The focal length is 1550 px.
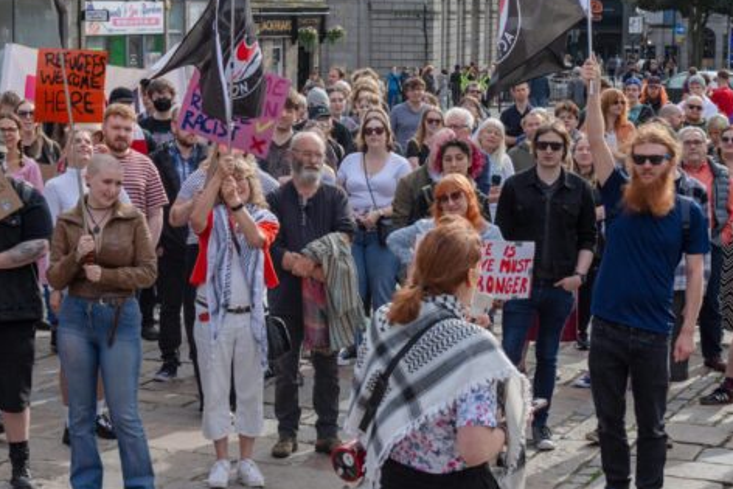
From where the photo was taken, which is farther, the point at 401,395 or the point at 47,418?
the point at 47,418

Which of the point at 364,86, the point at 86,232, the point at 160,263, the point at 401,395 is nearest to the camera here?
the point at 401,395

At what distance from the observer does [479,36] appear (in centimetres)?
7458

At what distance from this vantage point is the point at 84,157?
10.2 meters

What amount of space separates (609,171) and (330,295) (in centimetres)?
177

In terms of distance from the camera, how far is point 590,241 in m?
9.13

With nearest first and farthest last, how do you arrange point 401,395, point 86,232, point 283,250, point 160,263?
point 401,395 → point 86,232 → point 283,250 → point 160,263

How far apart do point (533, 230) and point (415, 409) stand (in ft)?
14.2

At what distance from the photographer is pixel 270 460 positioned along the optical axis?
9.03 metres

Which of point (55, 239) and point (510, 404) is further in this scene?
point (55, 239)

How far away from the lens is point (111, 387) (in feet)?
25.9

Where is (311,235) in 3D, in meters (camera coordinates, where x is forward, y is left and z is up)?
(9.30, 0.33, 0.06)

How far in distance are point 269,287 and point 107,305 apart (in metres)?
1.51

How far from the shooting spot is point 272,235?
8577mm

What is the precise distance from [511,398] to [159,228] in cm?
467

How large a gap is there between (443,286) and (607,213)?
3.76m

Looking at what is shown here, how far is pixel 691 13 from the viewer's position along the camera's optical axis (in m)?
61.8

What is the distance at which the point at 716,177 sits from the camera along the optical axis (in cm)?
1183

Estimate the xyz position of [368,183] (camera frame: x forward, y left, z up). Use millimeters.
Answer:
(11016, -17, 432)

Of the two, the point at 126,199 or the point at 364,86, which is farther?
the point at 364,86

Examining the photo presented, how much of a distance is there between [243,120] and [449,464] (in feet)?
17.7

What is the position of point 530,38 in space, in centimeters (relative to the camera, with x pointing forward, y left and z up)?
(1049, -112, 141)

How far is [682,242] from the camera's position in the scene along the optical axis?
8.03 meters
